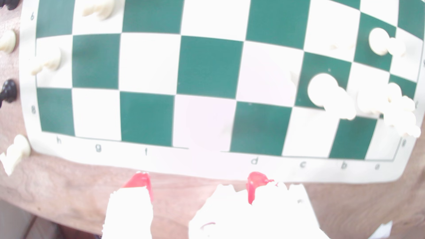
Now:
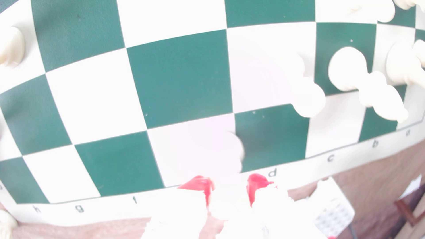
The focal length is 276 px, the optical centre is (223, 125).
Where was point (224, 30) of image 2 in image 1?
[243, 42]
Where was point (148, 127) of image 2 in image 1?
[177, 93]
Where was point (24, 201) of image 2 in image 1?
[50, 130]
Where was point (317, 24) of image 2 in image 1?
[305, 52]
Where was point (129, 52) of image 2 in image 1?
[182, 38]
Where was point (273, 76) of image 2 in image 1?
[267, 81]
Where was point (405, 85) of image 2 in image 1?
[375, 119]
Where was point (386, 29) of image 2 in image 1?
[360, 68]
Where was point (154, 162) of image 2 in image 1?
[172, 121]
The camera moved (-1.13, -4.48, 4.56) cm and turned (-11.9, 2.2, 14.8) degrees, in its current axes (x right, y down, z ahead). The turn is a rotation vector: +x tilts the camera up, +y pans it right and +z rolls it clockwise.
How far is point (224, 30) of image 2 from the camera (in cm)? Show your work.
Same point in image 1: (243, 42)
Lens distortion: too large to triangulate
Estimated depth: about 9.3 cm
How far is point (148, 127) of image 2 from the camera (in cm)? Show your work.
Same point in image 1: (177, 93)
Lens distortion: small
Corrected for the turn = (177, 93) rotated by (11.9, -2.2, -14.8) degrees = (149, 48)
Parallax in y = 48 - 127 = -79 px
Pixels from centre = 48 - 125 = -77 px
Depth = (focal length * move down - pixels from centre * move ahead) / parallax = (276 * (-4.48) - (-77) * 4.56) / (-79) = (-1236.48 - (-351.12)) / (-79) = -885.36 / (-79) = 11.2 cm
